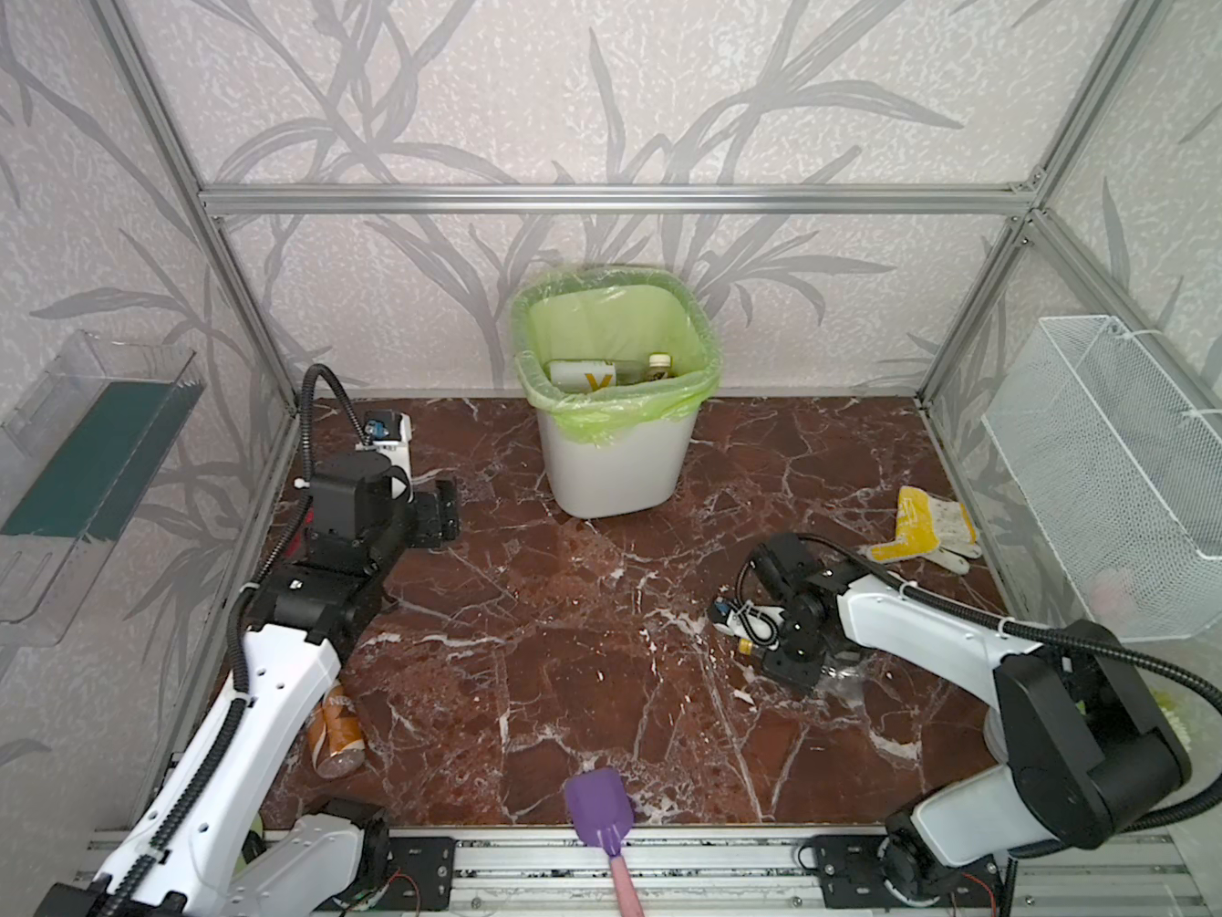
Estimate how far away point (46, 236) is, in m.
0.726
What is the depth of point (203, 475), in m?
1.018
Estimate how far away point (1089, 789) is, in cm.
43.6
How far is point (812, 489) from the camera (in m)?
1.109
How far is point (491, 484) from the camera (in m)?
1.117
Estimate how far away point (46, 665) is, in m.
0.721
